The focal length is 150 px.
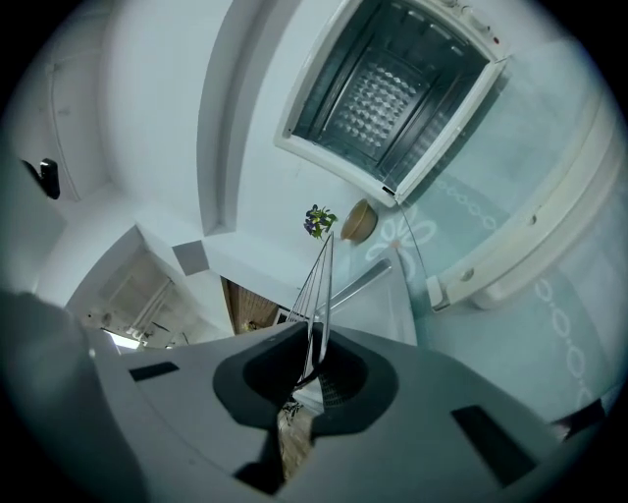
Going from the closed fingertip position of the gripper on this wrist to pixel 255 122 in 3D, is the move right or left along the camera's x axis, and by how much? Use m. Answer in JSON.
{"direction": "left", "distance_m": 0.244}

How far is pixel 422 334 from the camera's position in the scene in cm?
13.5

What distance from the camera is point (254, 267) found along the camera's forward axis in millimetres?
907

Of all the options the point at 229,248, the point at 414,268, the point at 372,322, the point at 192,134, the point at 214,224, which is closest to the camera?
the point at 414,268

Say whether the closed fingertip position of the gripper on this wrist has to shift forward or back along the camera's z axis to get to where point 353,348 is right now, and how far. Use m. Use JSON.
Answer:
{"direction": "back", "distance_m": 0.039}

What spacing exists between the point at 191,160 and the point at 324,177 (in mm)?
650

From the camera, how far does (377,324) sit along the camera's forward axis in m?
0.226

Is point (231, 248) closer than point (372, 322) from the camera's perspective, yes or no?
No

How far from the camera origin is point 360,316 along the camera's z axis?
28.8 centimetres

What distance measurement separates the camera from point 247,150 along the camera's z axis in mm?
612

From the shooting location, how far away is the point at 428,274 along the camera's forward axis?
0.539 feet

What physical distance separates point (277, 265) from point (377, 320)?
0.807 meters

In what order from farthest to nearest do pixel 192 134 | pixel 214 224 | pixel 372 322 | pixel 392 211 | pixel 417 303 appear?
pixel 214 224, pixel 192 134, pixel 392 211, pixel 372 322, pixel 417 303

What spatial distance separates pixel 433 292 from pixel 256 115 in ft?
2.678

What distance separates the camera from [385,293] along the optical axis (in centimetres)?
24.4

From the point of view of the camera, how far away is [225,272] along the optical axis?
1069mm

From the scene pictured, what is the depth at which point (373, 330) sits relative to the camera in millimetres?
229

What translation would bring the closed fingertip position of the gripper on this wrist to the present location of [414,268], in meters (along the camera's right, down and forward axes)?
(0.159, -0.024, 0.089)

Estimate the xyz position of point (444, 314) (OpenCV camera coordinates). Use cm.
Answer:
(13.8, 6.9, 11.9)

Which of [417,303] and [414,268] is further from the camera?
[414,268]

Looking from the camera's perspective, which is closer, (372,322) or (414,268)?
(414,268)

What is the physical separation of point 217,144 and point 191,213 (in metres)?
0.510

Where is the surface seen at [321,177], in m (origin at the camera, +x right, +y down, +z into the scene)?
(0.038, -0.316, 0.617)

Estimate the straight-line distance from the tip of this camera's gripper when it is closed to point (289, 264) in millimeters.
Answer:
893

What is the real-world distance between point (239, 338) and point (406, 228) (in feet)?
0.978

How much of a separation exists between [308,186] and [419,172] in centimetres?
52.6

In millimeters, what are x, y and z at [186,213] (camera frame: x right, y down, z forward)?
(-840, -237, 806)
